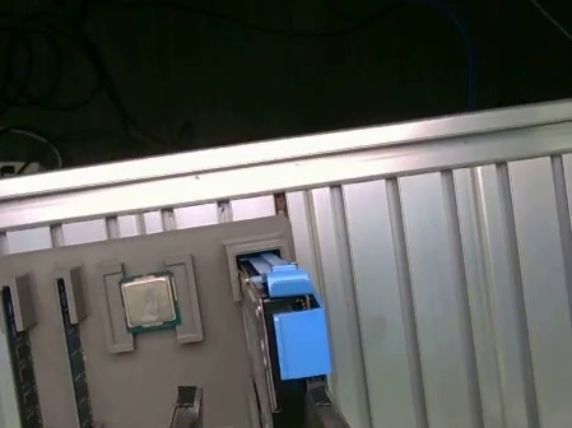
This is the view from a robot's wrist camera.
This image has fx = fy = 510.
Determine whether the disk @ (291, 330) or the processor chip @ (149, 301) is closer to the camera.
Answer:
the disk
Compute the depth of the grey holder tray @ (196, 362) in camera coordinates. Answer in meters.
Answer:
0.349 m
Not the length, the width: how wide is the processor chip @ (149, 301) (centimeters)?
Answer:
3.3 cm
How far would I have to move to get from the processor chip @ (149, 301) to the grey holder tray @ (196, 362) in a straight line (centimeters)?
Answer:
5.5 cm
